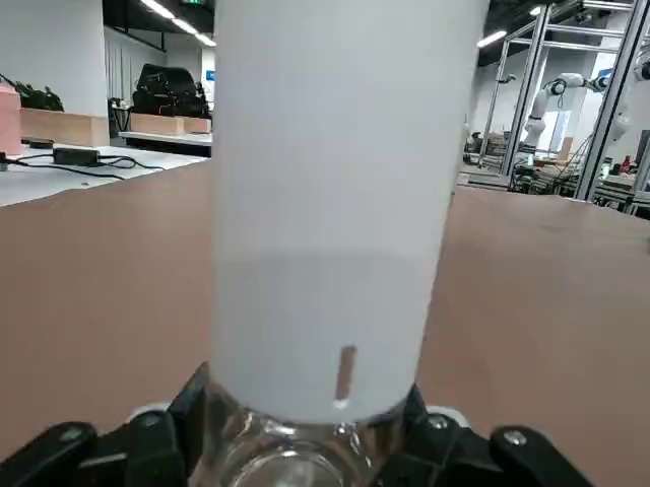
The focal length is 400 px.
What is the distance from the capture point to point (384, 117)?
3.11 inches

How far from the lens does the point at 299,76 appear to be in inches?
3.00

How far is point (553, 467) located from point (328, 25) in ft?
0.336

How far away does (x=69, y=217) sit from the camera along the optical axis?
46.6 centimetres

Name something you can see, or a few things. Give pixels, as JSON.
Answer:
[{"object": "clear bottle", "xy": [295, 463]}]

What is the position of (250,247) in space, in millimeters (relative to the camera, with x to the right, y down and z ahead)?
(-17, 0, 90)

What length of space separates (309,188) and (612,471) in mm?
201

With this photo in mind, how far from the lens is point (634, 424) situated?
0.213 m

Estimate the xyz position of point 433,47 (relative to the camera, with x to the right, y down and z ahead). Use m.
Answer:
(0.021, -0.040, 0.077)

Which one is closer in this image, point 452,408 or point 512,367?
point 452,408

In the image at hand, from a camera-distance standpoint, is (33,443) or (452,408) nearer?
(33,443)

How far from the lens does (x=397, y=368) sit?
0.102m

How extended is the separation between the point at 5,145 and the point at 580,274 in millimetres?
1166

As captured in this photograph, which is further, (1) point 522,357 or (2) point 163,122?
(2) point 163,122

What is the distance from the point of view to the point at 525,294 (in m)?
0.385

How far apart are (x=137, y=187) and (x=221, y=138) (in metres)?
0.681

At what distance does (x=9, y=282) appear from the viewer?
0.952 ft

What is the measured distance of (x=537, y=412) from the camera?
213 mm
